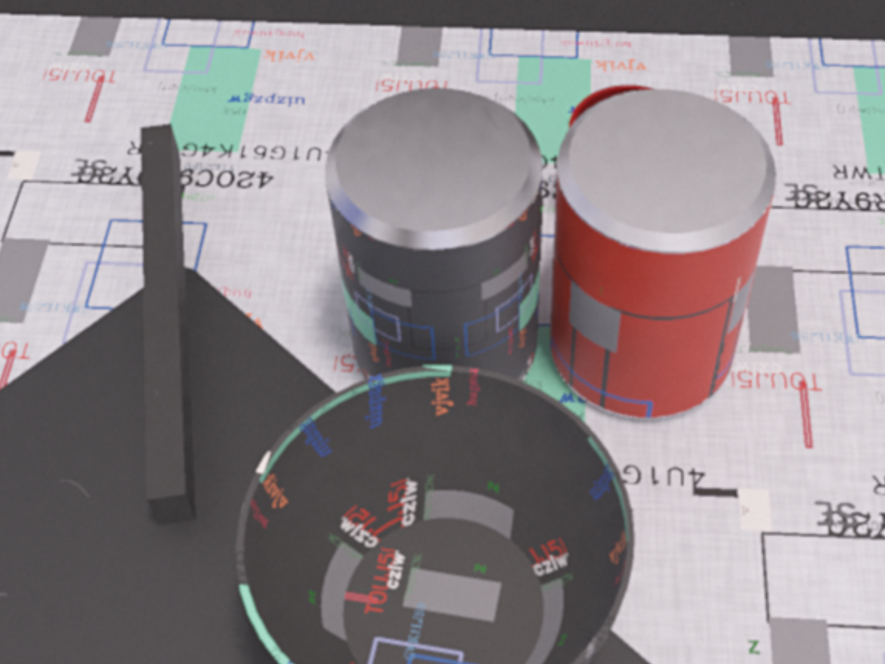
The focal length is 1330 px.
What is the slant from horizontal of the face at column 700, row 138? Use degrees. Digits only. 0
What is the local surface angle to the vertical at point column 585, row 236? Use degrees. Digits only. 0
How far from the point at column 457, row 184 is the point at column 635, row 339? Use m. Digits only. 0.09
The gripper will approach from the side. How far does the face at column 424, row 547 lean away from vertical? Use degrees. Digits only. 90
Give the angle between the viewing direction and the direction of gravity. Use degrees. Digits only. 36
